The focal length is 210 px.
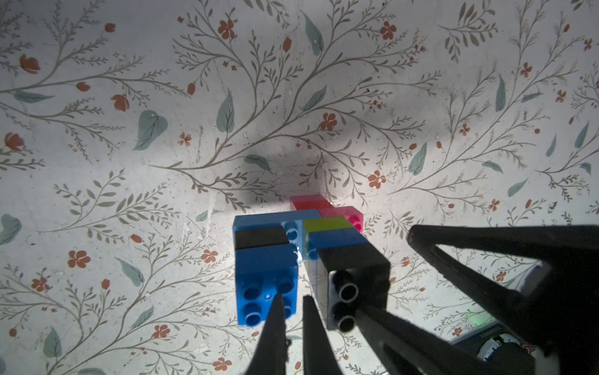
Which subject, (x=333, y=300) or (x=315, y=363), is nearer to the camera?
(x=315, y=363)

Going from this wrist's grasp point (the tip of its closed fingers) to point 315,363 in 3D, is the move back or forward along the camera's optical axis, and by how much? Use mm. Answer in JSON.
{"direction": "back", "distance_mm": 35}

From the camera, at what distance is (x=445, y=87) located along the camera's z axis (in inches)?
8.33

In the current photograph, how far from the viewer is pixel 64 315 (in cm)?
18.5

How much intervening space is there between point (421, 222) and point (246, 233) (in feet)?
0.67

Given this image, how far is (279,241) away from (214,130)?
109 mm

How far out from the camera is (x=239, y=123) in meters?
0.18

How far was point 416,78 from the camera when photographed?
203mm

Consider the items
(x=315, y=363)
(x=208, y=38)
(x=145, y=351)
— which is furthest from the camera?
(x=145, y=351)

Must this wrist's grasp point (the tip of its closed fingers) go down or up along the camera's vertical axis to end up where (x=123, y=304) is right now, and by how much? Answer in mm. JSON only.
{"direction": "down", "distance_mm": 51}

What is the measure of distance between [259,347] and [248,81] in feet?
0.56

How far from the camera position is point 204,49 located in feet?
0.54

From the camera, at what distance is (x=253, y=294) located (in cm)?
10.2

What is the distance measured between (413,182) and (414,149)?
34mm

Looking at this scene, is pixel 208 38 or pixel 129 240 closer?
pixel 208 38

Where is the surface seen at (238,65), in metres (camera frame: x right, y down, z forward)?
(-0.050, -0.093, 0.171)

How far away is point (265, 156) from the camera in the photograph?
0.19 metres

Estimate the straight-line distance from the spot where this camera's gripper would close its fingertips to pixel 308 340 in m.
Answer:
0.03

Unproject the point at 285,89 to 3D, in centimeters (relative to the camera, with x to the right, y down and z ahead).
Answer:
(-1.2, -8.0, 18.2)

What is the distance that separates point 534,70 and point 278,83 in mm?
281

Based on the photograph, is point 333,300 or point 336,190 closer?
point 333,300

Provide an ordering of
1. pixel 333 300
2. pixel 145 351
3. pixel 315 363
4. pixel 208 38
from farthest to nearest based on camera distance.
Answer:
pixel 145 351
pixel 208 38
pixel 333 300
pixel 315 363

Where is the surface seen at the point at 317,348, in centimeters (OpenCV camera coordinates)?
(0.5, 4.7, 6.5)

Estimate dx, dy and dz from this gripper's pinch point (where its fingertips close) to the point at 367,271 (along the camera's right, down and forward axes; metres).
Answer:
(0.031, -0.015, 0.001)

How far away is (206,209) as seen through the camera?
19.0cm

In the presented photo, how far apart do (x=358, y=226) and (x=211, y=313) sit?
17.2cm

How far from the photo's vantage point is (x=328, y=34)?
0.18m
